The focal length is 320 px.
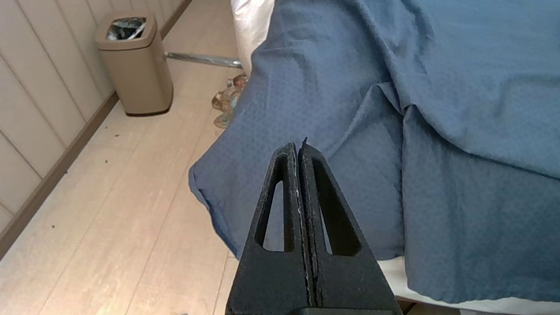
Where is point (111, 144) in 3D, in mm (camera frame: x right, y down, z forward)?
(-630, -49, 1165)

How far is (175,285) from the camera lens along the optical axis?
87.1 cm

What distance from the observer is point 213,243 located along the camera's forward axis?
946mm

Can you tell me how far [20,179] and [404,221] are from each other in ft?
3.665

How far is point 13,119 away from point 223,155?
924 millimetres

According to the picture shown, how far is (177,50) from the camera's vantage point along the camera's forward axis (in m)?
1.528

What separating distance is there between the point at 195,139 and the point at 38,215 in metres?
0.564

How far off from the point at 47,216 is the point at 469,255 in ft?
3.814

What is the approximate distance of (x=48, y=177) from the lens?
103.0cm

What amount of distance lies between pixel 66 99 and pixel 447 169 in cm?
118.7

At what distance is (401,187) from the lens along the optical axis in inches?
11.55

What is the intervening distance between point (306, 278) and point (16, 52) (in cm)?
112.4

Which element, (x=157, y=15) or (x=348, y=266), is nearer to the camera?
(x=348, y=266)

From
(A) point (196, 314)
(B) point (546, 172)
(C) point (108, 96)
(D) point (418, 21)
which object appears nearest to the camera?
(B) point (546, 172)

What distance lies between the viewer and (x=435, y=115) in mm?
279

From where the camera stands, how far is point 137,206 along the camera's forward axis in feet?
3.330

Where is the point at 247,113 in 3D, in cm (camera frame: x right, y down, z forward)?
(-3.1, -4.1, 30.1)

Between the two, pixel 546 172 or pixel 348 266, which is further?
pixel 546 172

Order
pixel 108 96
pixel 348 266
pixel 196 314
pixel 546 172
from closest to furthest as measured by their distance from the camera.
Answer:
pixel 348 266, pixel 546 172, pixel 196 314, pixel 108 96

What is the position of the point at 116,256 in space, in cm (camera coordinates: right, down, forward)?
(-48.5, 29.5, 91.8)

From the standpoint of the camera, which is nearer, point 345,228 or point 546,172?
point 345,228

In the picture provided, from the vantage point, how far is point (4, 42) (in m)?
0.823

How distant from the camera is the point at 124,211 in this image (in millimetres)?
1005
